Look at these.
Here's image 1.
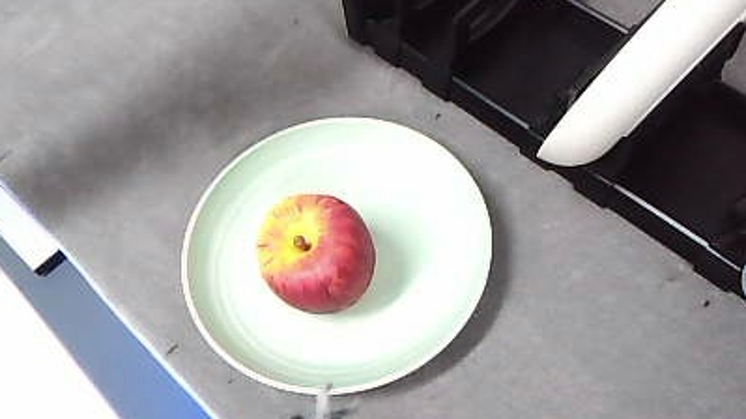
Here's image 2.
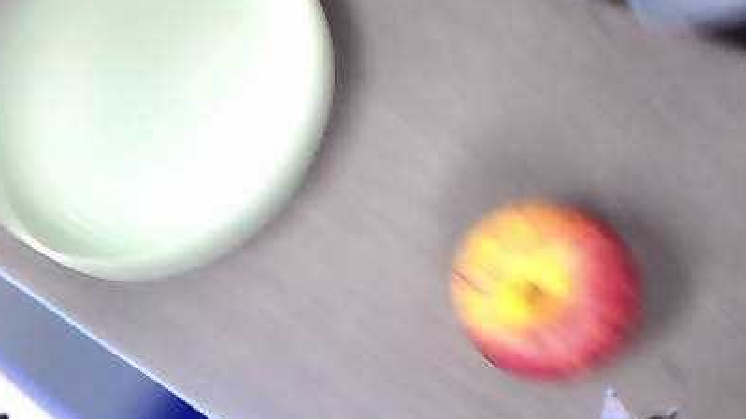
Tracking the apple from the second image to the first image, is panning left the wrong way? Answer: No.
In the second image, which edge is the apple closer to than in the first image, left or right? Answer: Right.
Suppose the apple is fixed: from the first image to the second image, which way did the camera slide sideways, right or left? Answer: Left.
